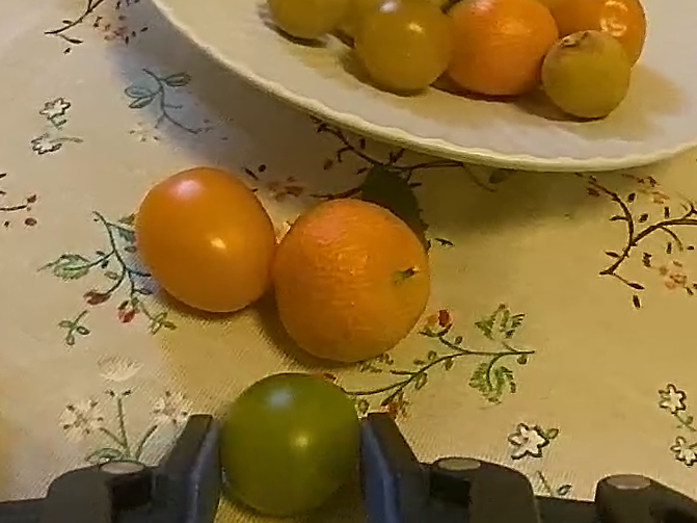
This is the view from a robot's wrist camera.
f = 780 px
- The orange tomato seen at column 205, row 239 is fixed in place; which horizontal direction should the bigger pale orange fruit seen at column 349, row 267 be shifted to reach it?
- Left.
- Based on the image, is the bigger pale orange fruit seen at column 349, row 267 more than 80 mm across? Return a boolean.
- False
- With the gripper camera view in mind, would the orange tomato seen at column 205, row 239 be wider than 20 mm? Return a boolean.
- True
